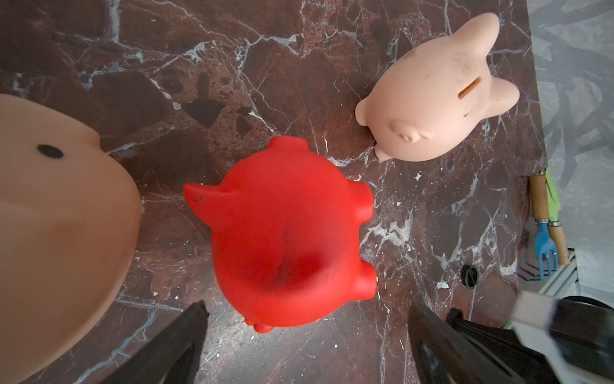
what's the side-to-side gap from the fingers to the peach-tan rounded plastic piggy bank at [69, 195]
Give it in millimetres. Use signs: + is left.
95
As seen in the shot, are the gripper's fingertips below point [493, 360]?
no
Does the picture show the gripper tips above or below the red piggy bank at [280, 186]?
below
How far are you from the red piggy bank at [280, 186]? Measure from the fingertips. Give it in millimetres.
57
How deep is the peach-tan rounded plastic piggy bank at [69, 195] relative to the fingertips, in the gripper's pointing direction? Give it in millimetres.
14
